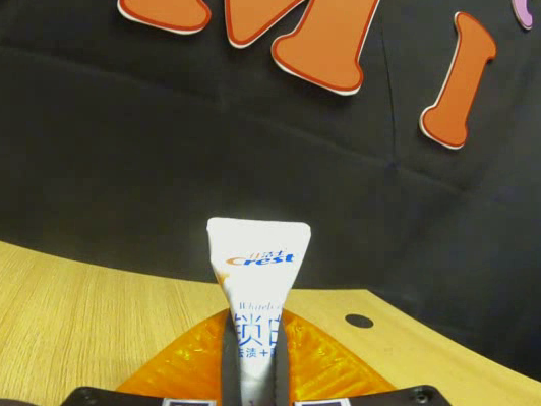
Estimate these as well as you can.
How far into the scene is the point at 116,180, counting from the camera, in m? The depth is 0.424 m.
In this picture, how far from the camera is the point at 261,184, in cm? 51.3 cm from the camera.
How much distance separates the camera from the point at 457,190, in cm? Close to 71.8 cm.
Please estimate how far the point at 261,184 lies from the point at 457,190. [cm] 52.1 cm
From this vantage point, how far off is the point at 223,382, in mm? Roughly 86 mm from the viewpoint.
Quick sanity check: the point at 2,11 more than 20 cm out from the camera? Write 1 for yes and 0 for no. 1
